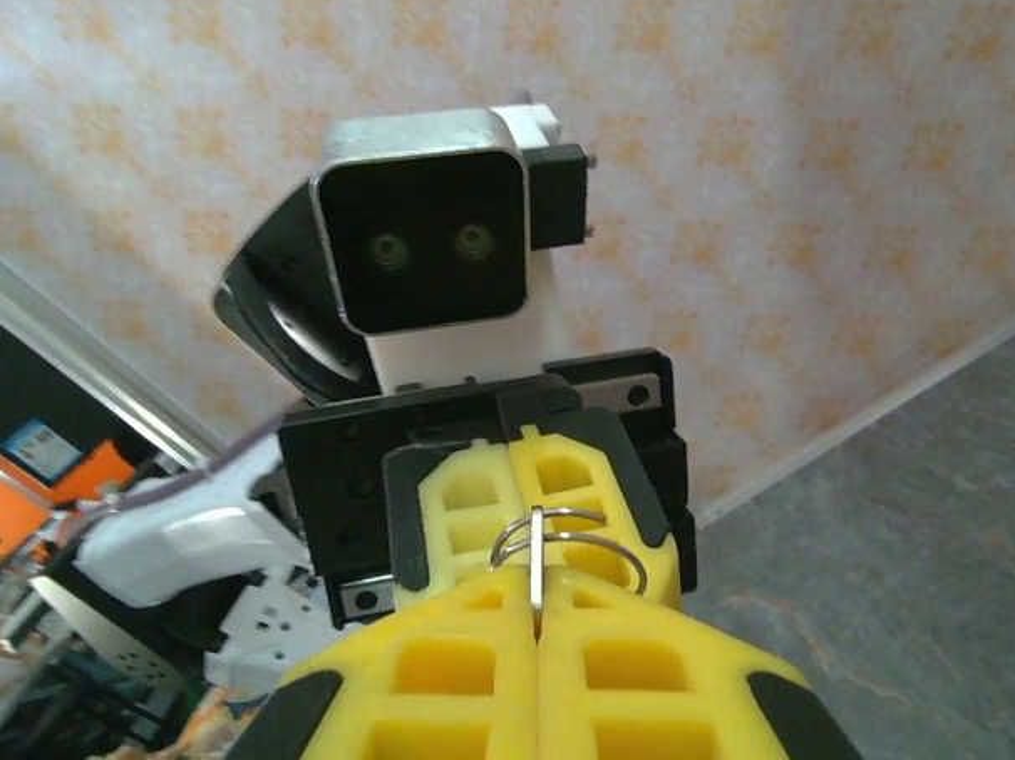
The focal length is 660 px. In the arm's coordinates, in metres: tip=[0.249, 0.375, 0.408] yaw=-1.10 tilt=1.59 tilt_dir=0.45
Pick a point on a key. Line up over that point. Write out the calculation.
Key: at (533, 564)
Going straight down, the gripper lands: below the image
Gap right in the image ≈ 0.005 m
Gap up in the image ≈ -0.004 m
Image right, in the arm's axes = (cos(yaw), sin(yaw)) = (cos(-1.10), sin(-1.10)) = (0.454, -0.891)
Image up, in the arm's axes = (-sin(yaw), cos(yaw)) = (0.891, 0.454)
Move = gap right * image right + gap up * image up = 0.005 * (0.454, -0.891) + (-0.004) * (0.891, 0.454) = (-0.001, -0.006) m
New position = tip + move = (0.249, 0.375) + (-0.001, -0.006) = (0.248, 0.369) m
Length of the move = sqrt((-0.001)^2 + (-0.006)^2) = 0.006 m
Lined up before moving (within 0.02 m)? 0.006 < 0.02, so yes
